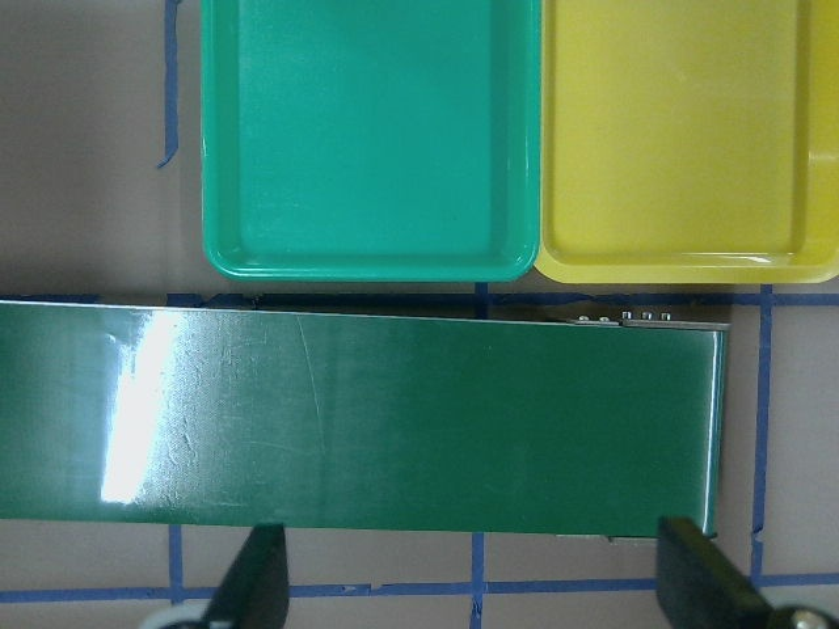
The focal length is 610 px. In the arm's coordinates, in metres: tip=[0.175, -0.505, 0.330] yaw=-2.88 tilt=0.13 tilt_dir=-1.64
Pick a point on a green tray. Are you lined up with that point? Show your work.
Green tray: at (371, 125)
Where the gripper would land: (425, 403)
Gap right in the picture ≈ -0.036 m
Gap up in the picture ≈ 0.211 m
Picture right, in the arm's axes = (cos(yaw), sin(yaw)) = (cos(-2.88), sin(-2.88)) = (-0.966, -0.259)
Picture up, in the arm's axes = (-sin(yaw), cos(yaw)) = (0.259, -0.966)
Move = gap right × picture right + gap up × picture up = -0.036 × (-0.966, -0.259) + 0.211 × (0.259, -0.966) = (0.089, -0.195) m
Goal = tip + move = (0.175, -0.505) + (0.089, -0.195) = (0.264, -0.700) m
Distance to move = √(0.089² + (-0.195)²) = 0.214 m
Lined up (within 0.02 m)? 0.214 ≥ 0.02, so no
